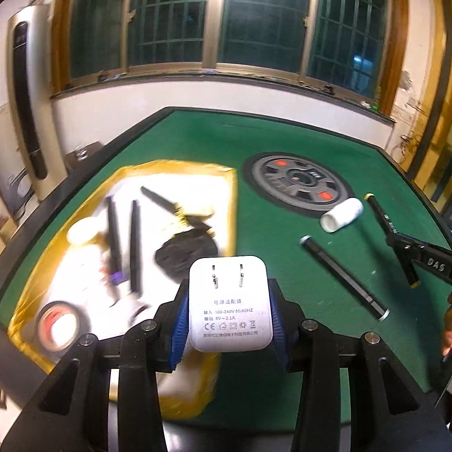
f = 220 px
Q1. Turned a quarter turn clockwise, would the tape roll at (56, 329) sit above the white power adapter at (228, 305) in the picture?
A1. Yes.

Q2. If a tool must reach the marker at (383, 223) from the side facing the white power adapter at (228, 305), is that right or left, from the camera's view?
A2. Left.

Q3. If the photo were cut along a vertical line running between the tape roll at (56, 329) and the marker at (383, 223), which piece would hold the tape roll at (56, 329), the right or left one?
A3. Left.

